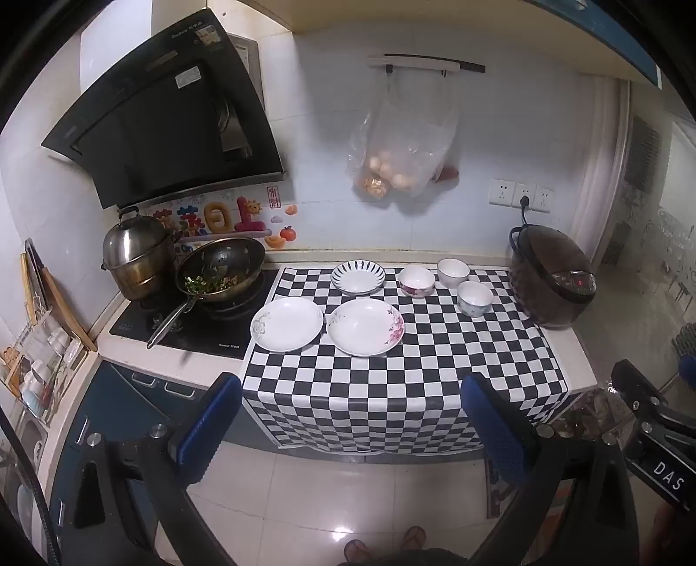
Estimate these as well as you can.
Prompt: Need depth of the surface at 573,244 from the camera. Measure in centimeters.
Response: 68.2 centimeters

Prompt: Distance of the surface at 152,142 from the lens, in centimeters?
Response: 55.5 centimeters

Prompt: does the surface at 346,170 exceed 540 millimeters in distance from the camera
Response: yes

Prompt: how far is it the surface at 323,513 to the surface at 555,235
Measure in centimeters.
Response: 159.3 centimeters

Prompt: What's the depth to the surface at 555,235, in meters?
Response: 0.717 meters

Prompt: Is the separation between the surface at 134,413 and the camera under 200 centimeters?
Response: yes

